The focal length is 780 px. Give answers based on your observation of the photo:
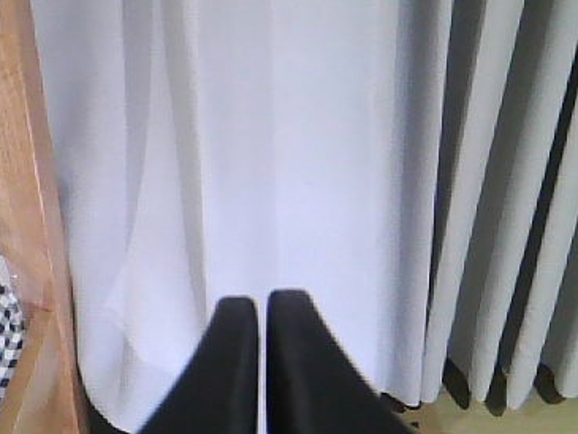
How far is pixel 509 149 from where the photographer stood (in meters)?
1.122

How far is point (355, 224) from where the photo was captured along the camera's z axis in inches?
38.73

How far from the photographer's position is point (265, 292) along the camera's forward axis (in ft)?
3.305

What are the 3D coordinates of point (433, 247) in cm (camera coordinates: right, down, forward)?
(21.4, 4.5, 118.9)

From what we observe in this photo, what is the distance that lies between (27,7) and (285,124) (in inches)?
12.51

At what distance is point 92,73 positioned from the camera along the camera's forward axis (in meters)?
0.904

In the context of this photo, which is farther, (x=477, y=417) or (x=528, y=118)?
(x=477, y=417)

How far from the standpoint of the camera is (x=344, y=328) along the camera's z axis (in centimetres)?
105.0

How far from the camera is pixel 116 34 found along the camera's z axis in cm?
89.2

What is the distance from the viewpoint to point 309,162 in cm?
94.7

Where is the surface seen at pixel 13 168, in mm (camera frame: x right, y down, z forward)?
(-293, -51, 827)

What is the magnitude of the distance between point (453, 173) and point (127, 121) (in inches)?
17.93

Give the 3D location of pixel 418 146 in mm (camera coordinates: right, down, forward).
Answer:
(175, -95, 1061)

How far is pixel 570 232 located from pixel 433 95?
1.039 feet

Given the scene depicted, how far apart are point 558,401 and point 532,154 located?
527 millimetres

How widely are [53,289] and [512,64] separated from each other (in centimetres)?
66.4

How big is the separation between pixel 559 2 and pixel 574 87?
127mm

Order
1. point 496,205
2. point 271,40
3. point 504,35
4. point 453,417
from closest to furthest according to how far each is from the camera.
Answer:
point 271,40, point 504,35, point 496,205, point 453,417

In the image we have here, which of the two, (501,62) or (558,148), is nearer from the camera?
(501,62)

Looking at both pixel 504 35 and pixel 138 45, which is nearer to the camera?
pixel 138 45

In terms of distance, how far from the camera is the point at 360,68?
893 mm

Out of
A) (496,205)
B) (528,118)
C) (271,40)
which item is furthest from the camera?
(496,205)

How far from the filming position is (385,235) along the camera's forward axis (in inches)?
39.29
